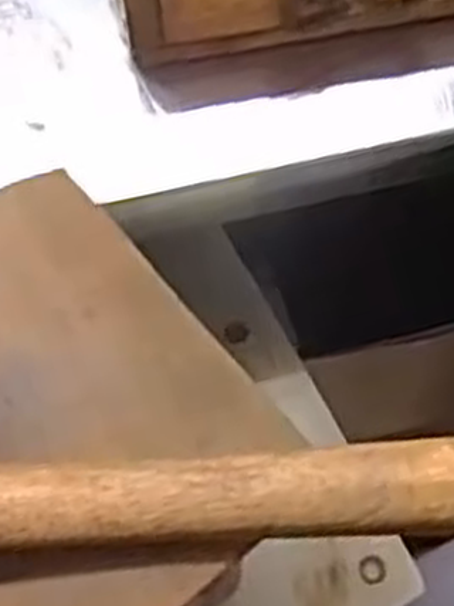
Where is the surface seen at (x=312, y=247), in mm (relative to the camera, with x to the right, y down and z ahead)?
(89, -58, 1140)

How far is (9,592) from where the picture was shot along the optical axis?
0.338 m

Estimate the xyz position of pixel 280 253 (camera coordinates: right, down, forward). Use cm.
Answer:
(5.5, -5.1, 112.6)

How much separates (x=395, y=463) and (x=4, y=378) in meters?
0.127

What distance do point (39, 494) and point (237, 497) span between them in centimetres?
5.7

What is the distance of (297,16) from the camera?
0.421 m

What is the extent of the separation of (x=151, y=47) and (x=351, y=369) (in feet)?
1.856

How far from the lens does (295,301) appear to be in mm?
1138

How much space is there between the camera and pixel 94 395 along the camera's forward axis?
36.1 centimetres

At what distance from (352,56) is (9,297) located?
0.179 metres

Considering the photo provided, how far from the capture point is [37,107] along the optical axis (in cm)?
43.1

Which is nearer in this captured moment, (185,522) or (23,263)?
(185,522)

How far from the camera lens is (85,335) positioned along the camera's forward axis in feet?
1.204

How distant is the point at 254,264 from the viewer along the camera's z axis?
44.12 inches

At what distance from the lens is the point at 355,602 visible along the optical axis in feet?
1.585

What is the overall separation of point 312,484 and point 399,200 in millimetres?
857

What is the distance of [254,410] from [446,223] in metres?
0.847

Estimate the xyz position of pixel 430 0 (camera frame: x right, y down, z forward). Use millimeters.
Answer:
(82, -121, 432)

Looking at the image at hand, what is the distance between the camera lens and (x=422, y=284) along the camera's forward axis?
3.876ft
